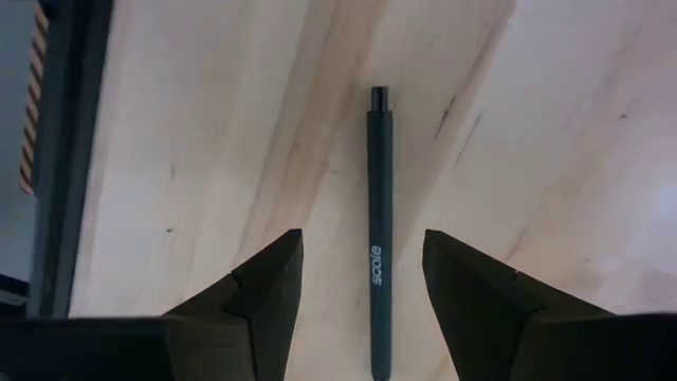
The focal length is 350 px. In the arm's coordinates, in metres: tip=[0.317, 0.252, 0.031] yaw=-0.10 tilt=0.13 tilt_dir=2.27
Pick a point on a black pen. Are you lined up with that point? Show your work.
Black pen: pixel (380, 227)
Going straight down, the gripper lands at: (370, 211)
Error right in the picture ~ 0.005 m
Error up in the picture ~ -0.007 m
Picture right, in the arm's axes = (cos(yaw), sin(yaw)) = (cos(-0.10), sin(-0.10)) = (0.995, -0.100)
Picture up, in the arm's axes = (-sin(yaw), cos(yaw)) = (0.100, 0.995)
Move = error right * picture right + error up * picture up = 0.005 * (0.995, -0.100) + (-0.007) * (0.100, 0.995) = (0.004, -0.007) m
Target = tip + move = (0.317, 0.252) + (0.004, -0.007) = (0.321, 0.245) m
Length of the move = sqrt(0.004**2 + (-0.007)**2) = 0.008 m
Lined up (within 0.02 m)? 0.008 < 0.02, so yes
